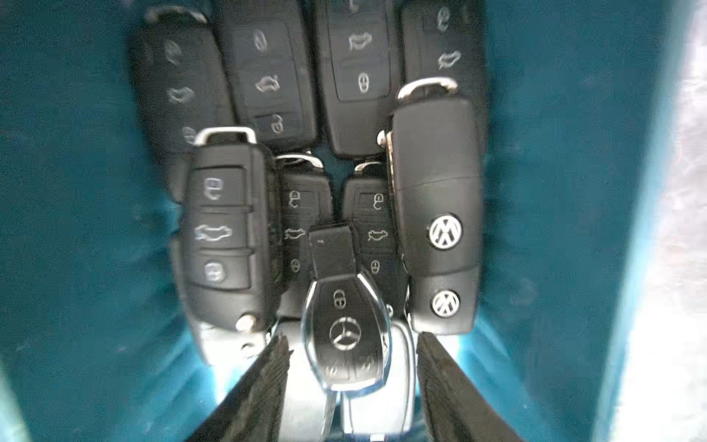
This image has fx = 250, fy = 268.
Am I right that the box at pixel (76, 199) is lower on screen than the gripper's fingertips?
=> no
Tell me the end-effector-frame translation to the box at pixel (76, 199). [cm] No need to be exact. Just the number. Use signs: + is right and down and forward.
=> (-9, -6, 1)
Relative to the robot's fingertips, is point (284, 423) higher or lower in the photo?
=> lower
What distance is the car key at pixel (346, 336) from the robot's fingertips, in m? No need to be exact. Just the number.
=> 0.01
